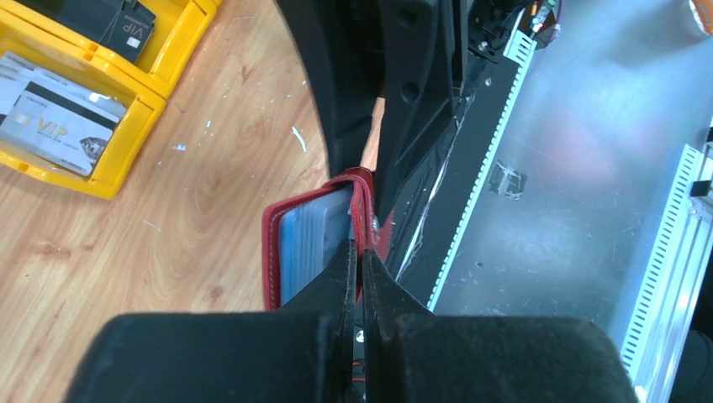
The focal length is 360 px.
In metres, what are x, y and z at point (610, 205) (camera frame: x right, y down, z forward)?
(0.398, 0.000, 0.578)

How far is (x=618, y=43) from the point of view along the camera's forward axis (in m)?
0.595

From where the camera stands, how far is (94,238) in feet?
1.272

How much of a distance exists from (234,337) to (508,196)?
54.0cm

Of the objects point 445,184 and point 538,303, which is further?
point 538,303

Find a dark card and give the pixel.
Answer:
(101, 17)

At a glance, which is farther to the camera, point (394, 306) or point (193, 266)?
point (193, 266)

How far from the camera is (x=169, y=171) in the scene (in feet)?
1.344

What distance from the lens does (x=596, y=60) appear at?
581 mm

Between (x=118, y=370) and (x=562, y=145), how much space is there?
627 millimetres

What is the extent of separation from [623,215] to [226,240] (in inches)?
23.80

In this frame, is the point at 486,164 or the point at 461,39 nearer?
the point at 461,39

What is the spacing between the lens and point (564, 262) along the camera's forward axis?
548mm

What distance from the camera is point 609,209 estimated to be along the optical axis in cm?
57.6

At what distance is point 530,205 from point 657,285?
0.931 feet

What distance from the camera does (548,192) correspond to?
54.4 cm

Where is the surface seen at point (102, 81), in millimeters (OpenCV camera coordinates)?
(-266, -127, 368)

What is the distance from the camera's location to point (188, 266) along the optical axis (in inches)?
16.22
